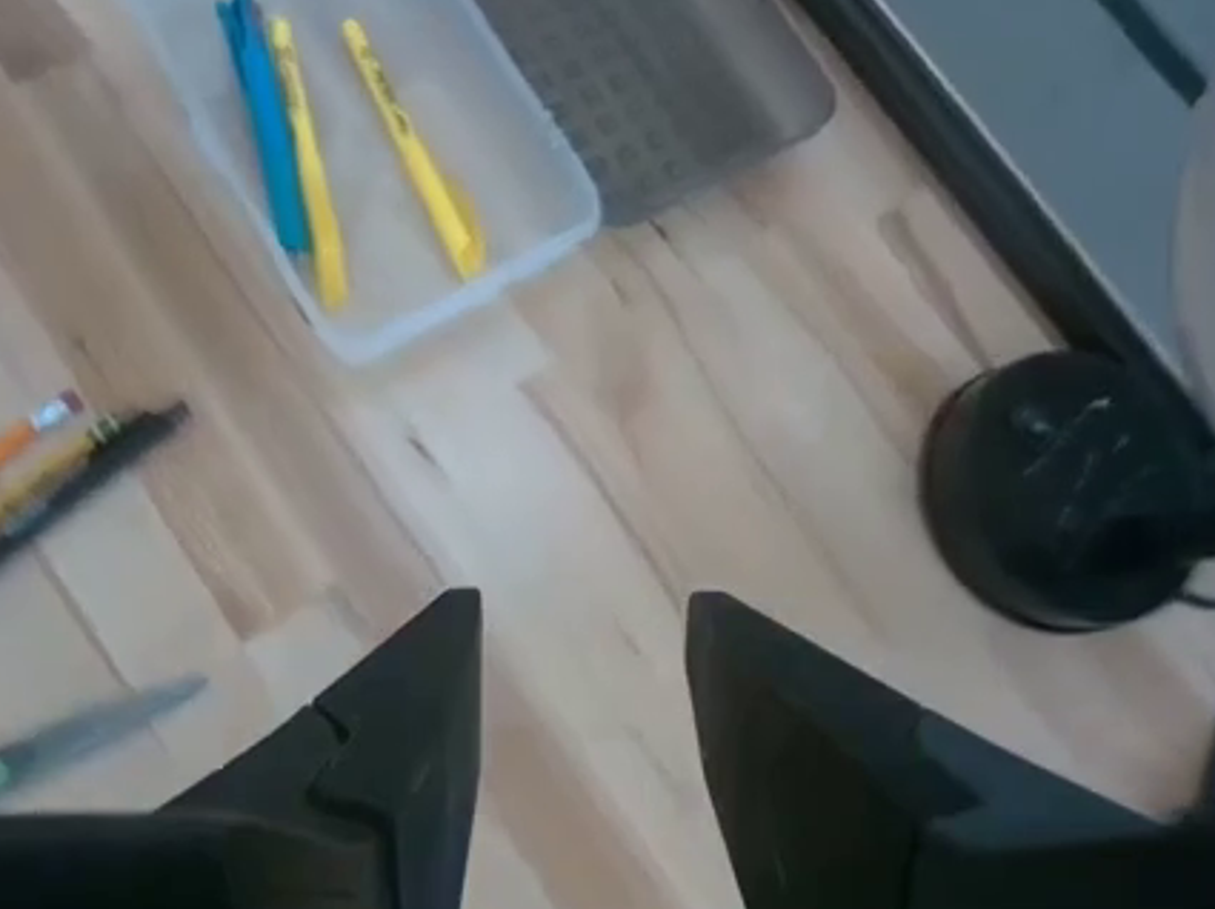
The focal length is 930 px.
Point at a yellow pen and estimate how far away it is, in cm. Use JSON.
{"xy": [450, 207], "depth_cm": 41.0}
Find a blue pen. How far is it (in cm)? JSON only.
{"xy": [241, 18], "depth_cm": 41.6}
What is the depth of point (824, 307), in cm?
44.3
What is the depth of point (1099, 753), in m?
0.412
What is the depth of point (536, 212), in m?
0.427
